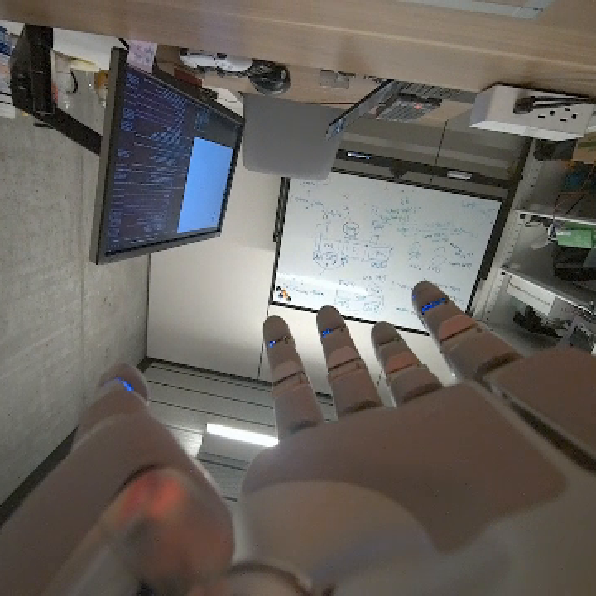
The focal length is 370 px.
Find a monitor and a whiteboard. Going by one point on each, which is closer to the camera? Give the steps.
Monitor: at (158, 158), depth: about 84.5 cm
Whiteboard: at (388, 250), depth: about 212.3 cm
Compare the depths: 84.5 < 212.3
Closer to the camera: monitor
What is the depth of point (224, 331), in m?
2.70
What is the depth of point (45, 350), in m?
1.68
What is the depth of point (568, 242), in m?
1.64
